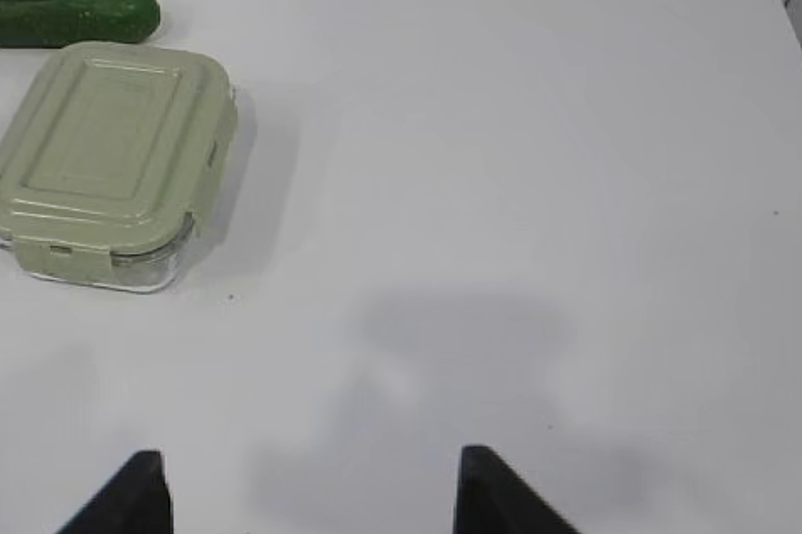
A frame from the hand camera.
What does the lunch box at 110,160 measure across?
Roughly 108 millimetres.
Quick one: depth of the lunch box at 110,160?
Roughly 401 millimetres.
